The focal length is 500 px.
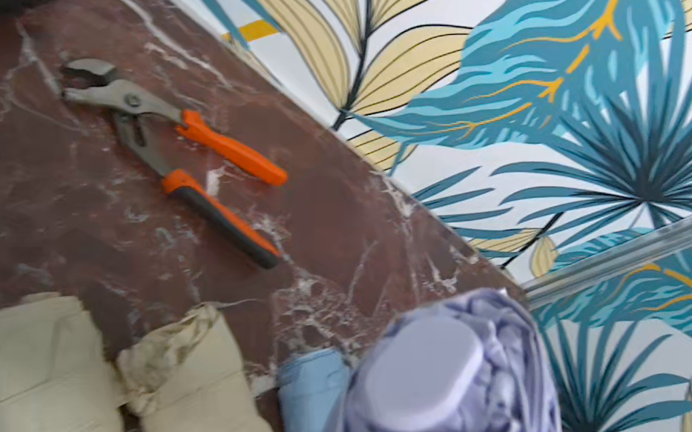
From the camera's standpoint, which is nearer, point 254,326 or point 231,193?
point 254,326

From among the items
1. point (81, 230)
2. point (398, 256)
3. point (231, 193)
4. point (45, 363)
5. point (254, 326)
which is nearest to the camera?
point (45, 363)

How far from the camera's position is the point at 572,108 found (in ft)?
2.037

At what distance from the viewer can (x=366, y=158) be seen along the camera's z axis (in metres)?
0.711

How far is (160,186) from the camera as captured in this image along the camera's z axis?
425 mm

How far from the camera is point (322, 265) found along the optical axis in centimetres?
52.8

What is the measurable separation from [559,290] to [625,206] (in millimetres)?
216

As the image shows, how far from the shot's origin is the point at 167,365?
1.043ft

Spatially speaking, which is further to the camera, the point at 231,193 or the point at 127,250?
the point at 231,193

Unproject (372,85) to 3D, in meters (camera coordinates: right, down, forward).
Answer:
(0.038, -0.149, 0.616)

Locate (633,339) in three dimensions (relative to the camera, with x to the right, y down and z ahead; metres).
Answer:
(0.493, 0.199, 0.780)

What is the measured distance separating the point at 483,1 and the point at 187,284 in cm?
39.5

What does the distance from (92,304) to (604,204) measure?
28.25 inches

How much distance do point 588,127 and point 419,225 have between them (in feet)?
0.884

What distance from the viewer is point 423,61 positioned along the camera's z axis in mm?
587

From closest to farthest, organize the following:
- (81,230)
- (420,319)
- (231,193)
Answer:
1. (420,319)
2. (81,230)
3. (231,193)

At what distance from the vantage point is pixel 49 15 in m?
0.417

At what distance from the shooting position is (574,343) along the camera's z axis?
33.77 inches

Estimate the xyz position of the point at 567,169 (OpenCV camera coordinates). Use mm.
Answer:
(336, -65, 706)

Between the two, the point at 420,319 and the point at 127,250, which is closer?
the point at 420,319

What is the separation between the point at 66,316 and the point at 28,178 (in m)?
0.111

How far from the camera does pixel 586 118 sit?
0.633m

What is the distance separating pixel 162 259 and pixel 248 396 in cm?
12.1
